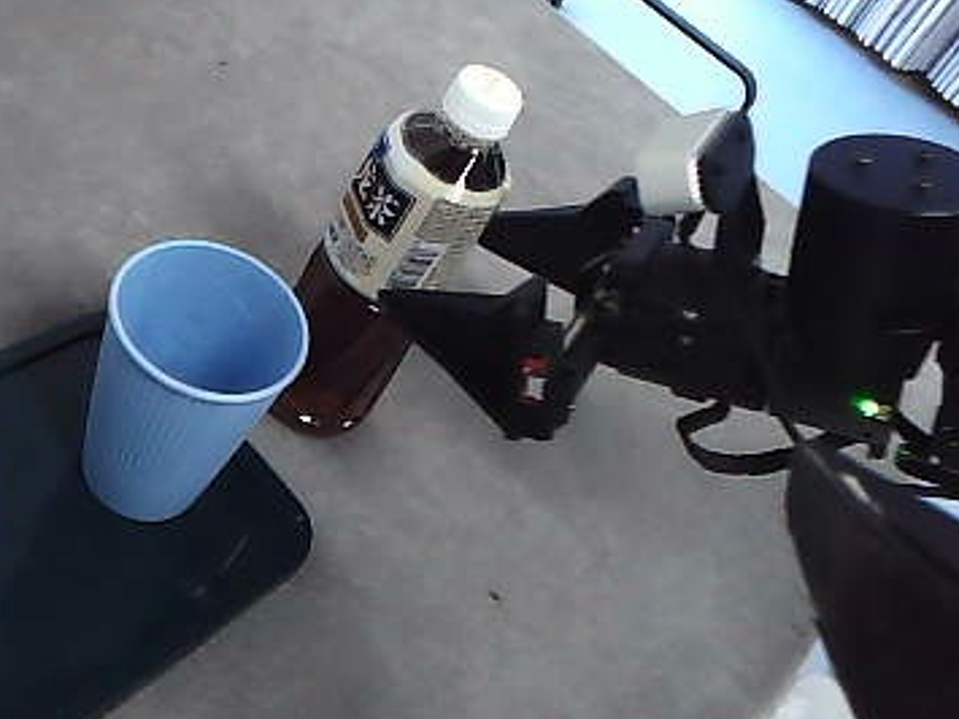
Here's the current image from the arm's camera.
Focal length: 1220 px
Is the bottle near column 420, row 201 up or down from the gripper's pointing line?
Down
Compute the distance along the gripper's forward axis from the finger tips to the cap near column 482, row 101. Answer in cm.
39.8 cm
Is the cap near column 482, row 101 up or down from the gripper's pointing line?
Down
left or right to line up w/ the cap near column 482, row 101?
Right
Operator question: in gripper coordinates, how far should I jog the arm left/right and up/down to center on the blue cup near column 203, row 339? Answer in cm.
Left by 6.1 cm / down by 18.6 cm
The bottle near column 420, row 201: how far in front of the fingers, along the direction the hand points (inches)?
15.6 in
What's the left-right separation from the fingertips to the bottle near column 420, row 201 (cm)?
Right by 3.5 cm
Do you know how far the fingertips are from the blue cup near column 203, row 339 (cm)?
43.8 cm
